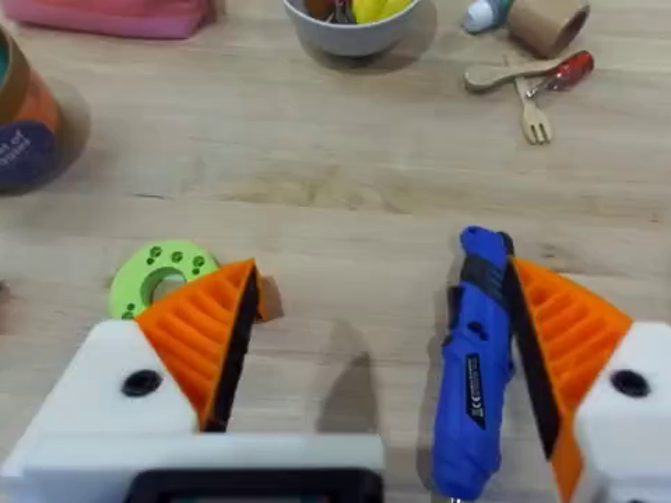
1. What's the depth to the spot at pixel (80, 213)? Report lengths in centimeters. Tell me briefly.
It's roughly 47.8 cm from the lens.
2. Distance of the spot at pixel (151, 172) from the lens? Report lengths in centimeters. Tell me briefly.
Maybe 48.9 cm.
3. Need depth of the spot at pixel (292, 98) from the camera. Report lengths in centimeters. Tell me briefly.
Close to 51.1 cm.
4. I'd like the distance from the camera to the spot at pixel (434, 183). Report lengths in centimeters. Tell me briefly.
I'd estimate 46.2 cm.
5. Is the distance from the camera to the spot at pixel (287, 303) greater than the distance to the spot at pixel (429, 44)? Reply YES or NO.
NO.
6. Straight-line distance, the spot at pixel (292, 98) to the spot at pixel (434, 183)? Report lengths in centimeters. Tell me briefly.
Just about 16.7 cm.
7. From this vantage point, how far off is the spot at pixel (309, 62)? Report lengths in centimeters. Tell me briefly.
52.7 cm, roughly.
